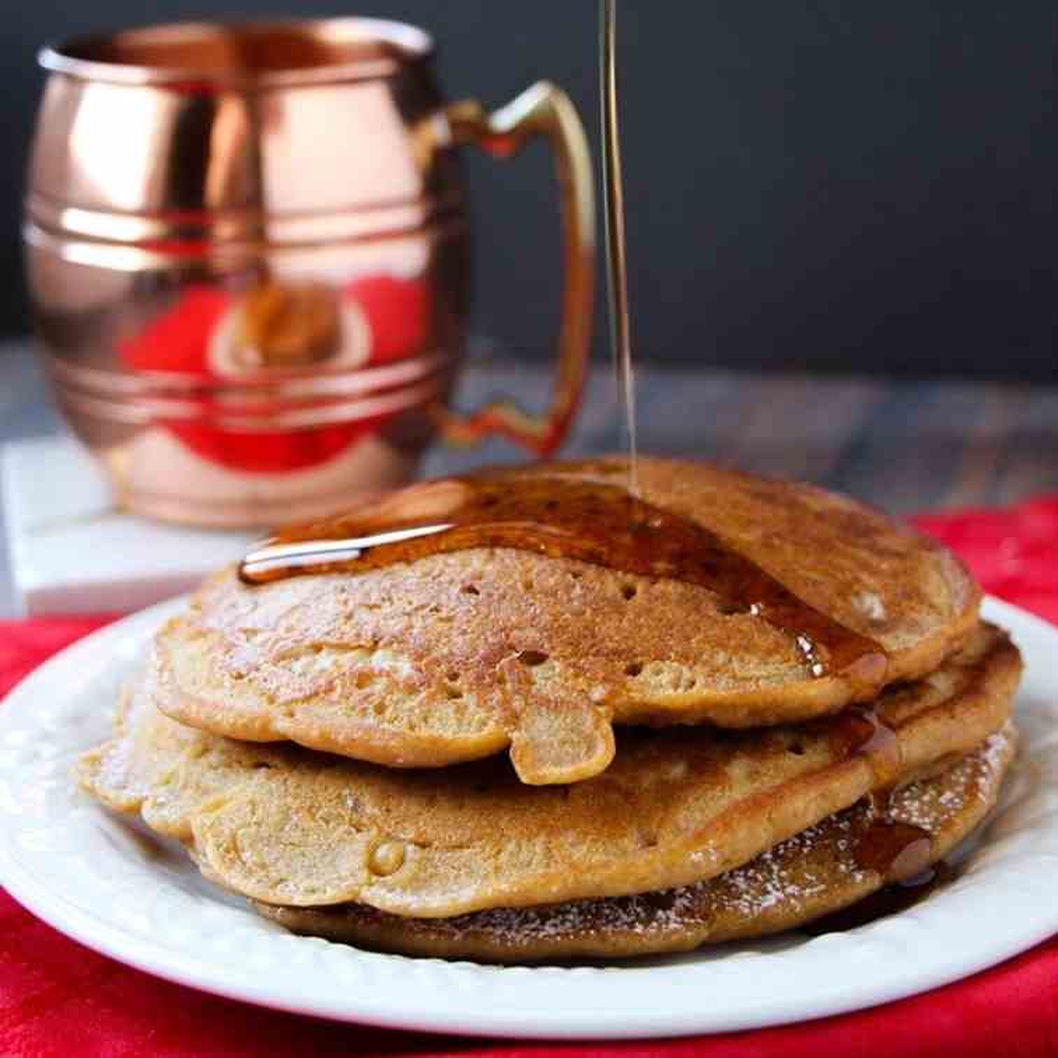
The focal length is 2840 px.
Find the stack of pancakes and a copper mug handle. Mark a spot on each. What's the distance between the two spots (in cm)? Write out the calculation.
Stack of pancakes: at (577, 734), depth ≈ 40.4 cm
Copper mug handle: at (575, 255), depth ≈ 62.9 cm
Offset in the image plane ≈ 9.0 cm
Depth offset = 62.9 - 40.4 = 22.5 cm
Distance = √(offset in the image plane² + depth offset²) = √(9.0² + 22.5²) = 24.2 cm
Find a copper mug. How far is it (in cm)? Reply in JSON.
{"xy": [273, 262], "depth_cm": 59.0}
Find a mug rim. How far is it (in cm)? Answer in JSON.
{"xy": [322, 30], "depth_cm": 65.0}
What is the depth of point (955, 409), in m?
0.76
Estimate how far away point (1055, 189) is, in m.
0.76
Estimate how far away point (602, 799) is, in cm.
40.8
